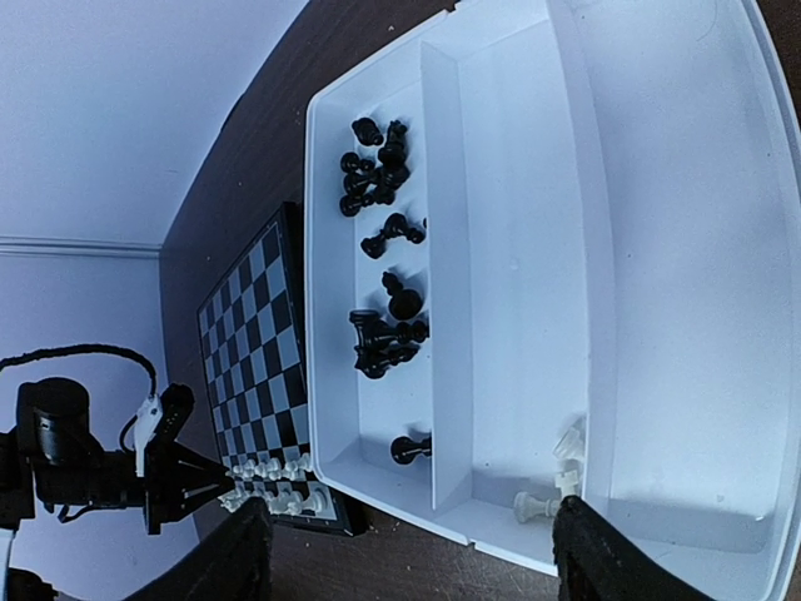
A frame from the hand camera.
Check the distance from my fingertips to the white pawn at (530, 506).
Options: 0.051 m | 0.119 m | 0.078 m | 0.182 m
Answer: 0.119 m
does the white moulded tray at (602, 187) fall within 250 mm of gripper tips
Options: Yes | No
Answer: Yes
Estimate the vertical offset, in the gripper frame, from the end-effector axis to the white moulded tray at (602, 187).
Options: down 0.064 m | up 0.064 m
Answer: up 0.064 m
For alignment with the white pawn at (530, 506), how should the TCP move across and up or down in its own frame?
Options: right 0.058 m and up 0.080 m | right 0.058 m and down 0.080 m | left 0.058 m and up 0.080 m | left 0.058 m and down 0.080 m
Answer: right 0.058 m and down 0.080 m
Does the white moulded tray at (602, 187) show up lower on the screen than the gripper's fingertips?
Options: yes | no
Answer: no
